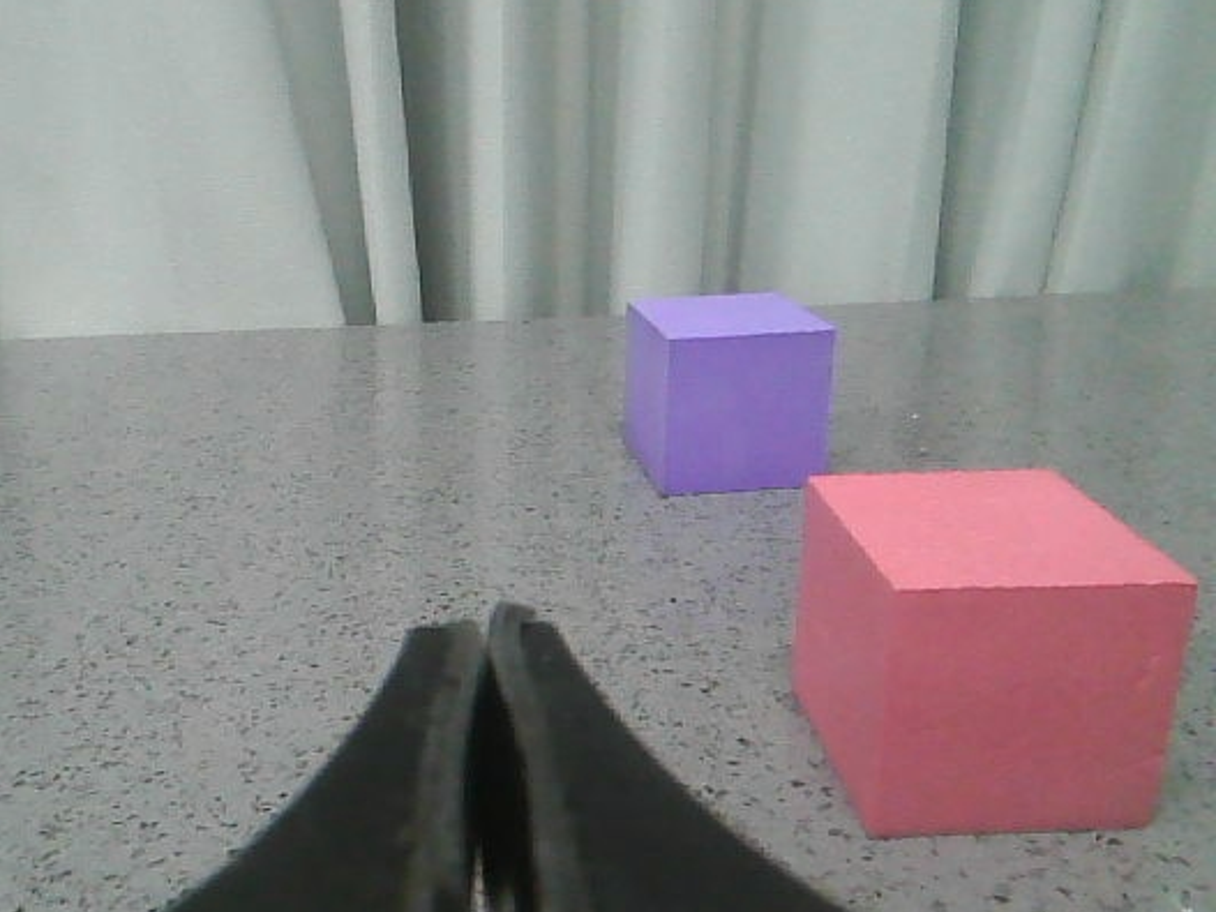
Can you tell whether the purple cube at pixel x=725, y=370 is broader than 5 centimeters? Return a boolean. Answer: true
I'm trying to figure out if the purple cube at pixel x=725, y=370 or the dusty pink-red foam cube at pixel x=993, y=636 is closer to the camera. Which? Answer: dusty pink-red foam cube
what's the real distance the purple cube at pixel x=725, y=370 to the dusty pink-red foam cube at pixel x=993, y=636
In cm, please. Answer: 18.5
